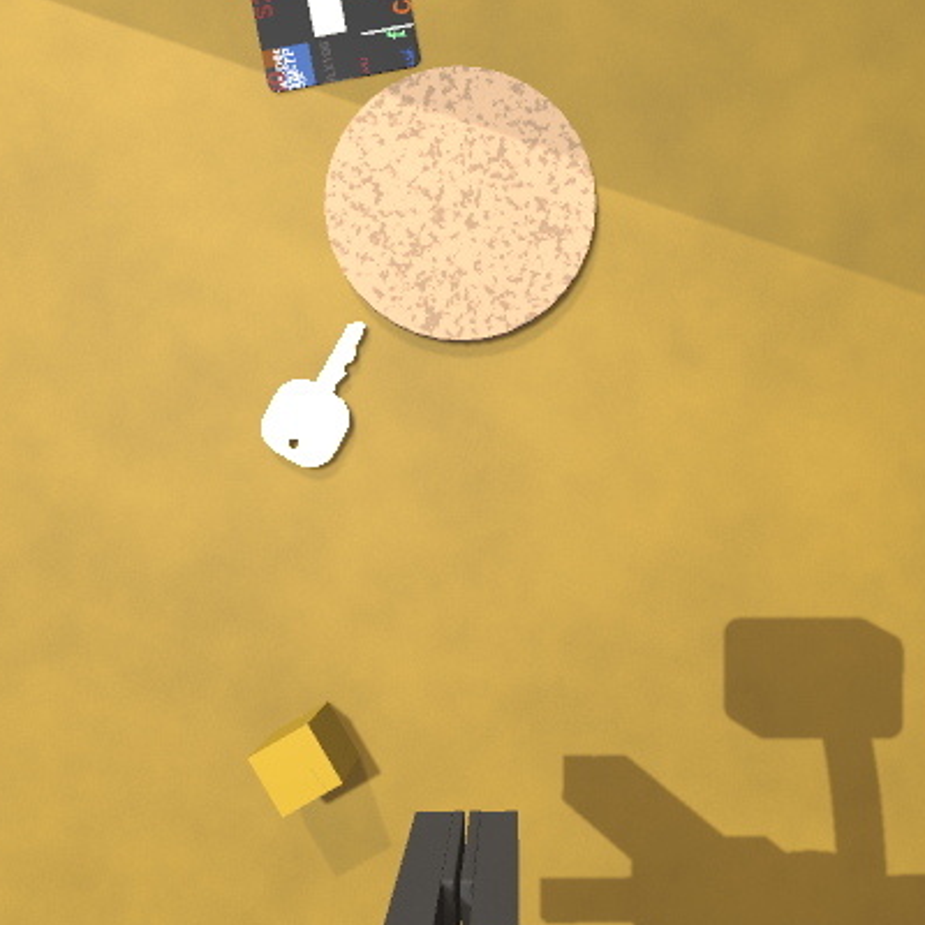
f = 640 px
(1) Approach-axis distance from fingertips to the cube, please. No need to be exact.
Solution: 73 millimeters.
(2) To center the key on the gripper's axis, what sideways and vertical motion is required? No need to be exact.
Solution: 60 millimeters to the left; 98 millimeters up.
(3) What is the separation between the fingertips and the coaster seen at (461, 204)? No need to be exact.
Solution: 195 millimeters.
